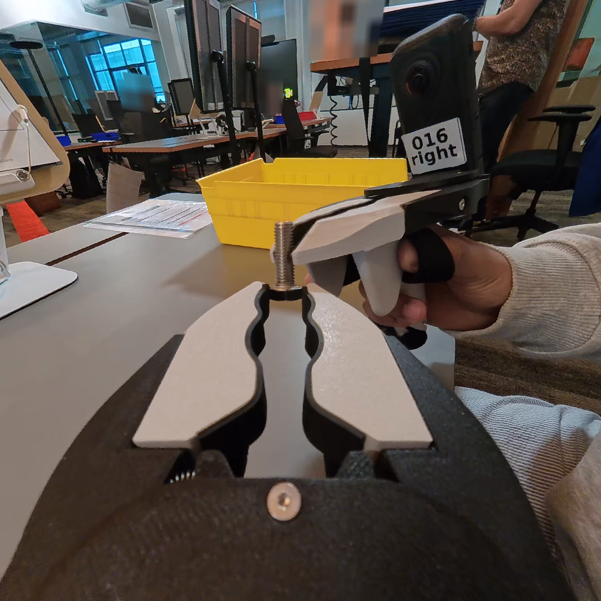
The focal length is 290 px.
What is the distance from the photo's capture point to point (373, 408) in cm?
7.1

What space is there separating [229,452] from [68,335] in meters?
0.322

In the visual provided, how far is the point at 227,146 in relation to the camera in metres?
2.645

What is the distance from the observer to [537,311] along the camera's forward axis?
199 mm

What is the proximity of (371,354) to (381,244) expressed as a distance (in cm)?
6.9

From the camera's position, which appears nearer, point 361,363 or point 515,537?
point 515,537

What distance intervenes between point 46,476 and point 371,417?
226mm

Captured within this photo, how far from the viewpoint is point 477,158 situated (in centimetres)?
20.4

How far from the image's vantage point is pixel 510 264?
7.78 inches

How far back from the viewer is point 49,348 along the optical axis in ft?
0.915

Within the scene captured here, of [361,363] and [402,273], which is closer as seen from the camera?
[361,363]

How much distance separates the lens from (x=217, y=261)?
43.1 cm

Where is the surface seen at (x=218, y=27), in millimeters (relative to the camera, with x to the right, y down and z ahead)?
(-291, -957, 1015)

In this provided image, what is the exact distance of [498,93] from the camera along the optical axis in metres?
1.648

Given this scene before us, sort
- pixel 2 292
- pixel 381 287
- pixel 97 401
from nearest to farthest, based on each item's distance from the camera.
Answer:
pixel 381 287, pixel 97 401, pixel 2 292

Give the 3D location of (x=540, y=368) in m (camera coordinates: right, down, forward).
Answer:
(0.956, 0.274, 1.174)

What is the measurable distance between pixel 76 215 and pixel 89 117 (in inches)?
78.66

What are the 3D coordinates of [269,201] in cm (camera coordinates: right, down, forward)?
(-4.4, -13.6, 39.8)

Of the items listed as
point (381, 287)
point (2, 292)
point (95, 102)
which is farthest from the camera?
point (95, 102)

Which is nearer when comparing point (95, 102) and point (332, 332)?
point (332, 332)

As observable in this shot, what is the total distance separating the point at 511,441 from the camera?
25.6 cm

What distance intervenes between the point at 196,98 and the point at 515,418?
1195mm

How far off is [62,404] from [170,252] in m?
0.300
